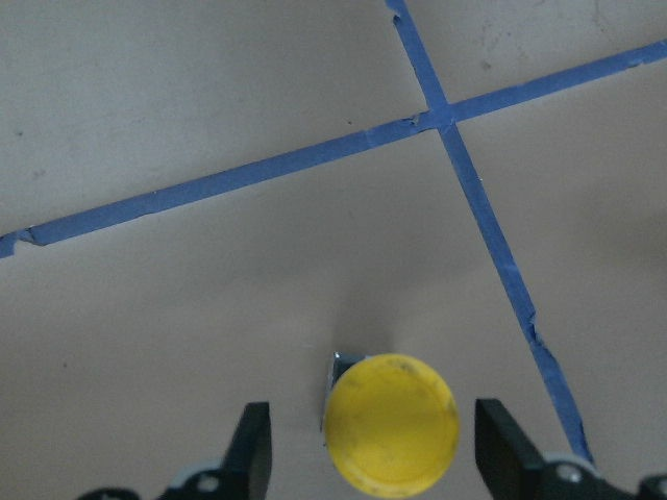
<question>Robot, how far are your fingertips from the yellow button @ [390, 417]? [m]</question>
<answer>0.031 meters.</answer>
